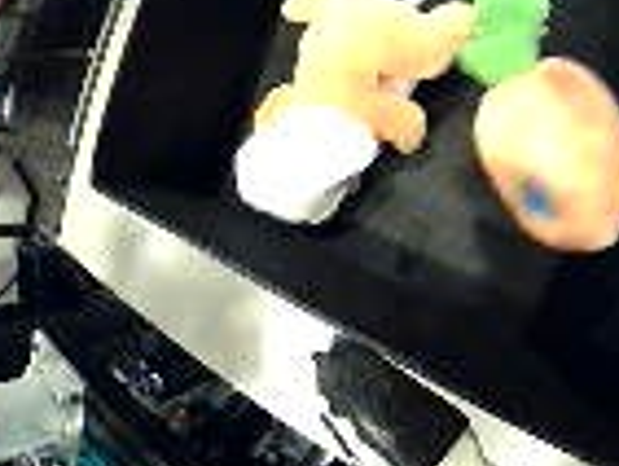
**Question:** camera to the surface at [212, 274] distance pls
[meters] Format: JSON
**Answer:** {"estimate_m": 0.314}

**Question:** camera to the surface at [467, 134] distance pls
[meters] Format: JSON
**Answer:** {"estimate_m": 0.232}

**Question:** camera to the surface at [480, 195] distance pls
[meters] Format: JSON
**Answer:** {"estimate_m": 0.229}

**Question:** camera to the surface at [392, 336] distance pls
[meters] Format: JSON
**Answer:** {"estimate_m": 0.132}

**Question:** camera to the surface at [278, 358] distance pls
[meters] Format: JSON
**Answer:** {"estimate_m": 0.288}

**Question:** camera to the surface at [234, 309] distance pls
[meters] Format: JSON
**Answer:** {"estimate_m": 0.304}

